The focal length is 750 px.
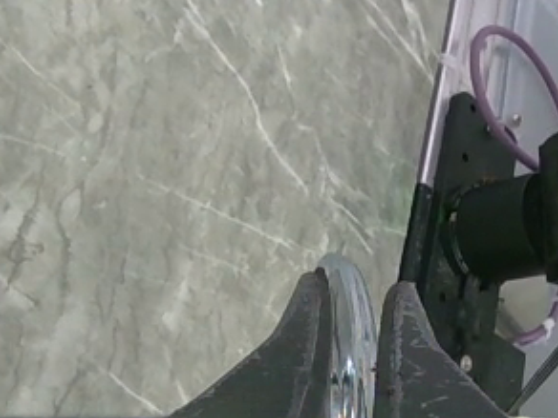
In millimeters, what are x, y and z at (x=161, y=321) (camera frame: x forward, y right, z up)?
(337, -50, -49)

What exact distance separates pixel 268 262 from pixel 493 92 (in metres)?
0.25

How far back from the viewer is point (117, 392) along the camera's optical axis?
0.32 meters

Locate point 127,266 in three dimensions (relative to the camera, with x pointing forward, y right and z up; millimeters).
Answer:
(333, -63, -24)

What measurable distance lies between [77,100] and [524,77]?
0.37 meters

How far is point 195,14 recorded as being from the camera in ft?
1.26

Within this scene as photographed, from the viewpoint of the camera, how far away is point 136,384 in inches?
12.75

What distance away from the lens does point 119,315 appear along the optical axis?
325 mm

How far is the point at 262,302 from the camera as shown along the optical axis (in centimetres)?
37.2

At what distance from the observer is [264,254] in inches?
14.91

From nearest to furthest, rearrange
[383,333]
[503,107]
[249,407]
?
1. [249,407]
2. [383,333]
3. [503,107]

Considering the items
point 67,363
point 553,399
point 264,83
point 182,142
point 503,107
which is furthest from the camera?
point 503,107

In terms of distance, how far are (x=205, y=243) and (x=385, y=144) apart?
14.6cm

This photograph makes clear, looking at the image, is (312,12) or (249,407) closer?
(249,407)

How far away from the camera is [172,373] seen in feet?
1.10

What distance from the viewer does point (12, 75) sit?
12.54 inches

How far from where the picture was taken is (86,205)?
0.33 metres

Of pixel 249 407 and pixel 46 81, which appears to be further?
pixel 46 81

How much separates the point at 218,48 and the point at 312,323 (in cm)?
29.2

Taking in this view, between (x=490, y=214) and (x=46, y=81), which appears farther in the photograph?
(x=490, y=214)

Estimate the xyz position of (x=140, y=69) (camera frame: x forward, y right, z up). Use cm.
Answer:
(35.7, -6.2, 6.4)

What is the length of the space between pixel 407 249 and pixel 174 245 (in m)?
0.16

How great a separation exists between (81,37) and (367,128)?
17.5cm
